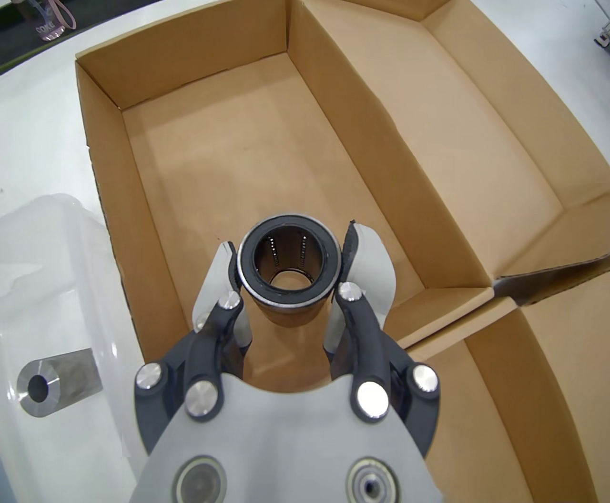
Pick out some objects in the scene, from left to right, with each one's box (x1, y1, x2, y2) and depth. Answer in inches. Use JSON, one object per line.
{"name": "brown cardboard box", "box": [77, 0, 493, 391], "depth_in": 9.3}
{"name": "brown cardboard box", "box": [289, 0, 610, 304], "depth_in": 8.0}

